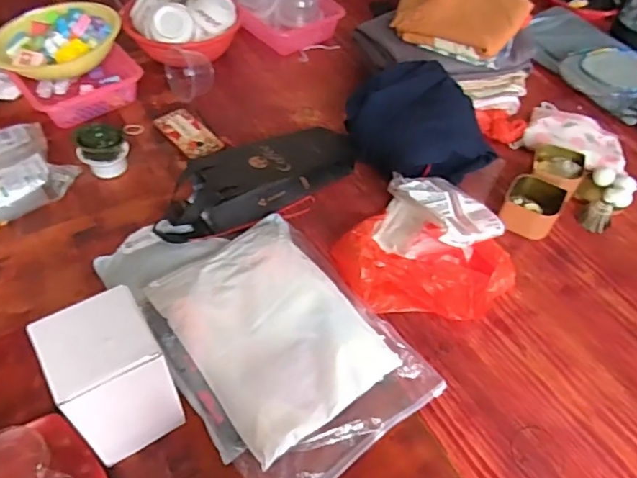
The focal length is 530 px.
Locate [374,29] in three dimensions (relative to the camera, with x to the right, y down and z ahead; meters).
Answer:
(0.125, -0.464, 1.173)

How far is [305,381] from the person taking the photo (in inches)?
27.85

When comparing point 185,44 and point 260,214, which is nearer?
point 260,214

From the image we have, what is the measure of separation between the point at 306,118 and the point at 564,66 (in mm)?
674

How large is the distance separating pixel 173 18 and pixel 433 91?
572mm

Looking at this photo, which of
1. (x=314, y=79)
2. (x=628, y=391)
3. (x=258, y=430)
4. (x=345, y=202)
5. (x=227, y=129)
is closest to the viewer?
(x=258, y=430)

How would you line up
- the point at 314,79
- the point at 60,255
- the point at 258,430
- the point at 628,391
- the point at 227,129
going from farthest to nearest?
the point at 314,79 → the point at 227,129 → the point at 60,255 → the point at 628,391 → the point at 258,430

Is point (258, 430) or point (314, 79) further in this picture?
point (314, 79)

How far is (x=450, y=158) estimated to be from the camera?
0.966 metres

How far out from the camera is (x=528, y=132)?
1.101 meters

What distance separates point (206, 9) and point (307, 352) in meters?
0.815

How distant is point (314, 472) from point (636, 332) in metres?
0.561

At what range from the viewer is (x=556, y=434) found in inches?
28.44

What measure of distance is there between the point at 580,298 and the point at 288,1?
0.937 meters

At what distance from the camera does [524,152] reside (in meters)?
1.084

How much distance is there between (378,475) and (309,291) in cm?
26.2

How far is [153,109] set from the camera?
1152mm

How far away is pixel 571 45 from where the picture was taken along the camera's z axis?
1326mm

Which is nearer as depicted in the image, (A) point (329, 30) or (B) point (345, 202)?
(B) point (345, 202)

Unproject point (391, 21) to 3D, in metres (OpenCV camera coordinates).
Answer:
(0.158, -0.471, 1.146)

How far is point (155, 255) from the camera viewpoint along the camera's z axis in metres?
0.871

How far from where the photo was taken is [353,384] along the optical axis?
70.7 centimetres

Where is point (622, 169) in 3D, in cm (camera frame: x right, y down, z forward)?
(61.4, -14.0, 105.3)
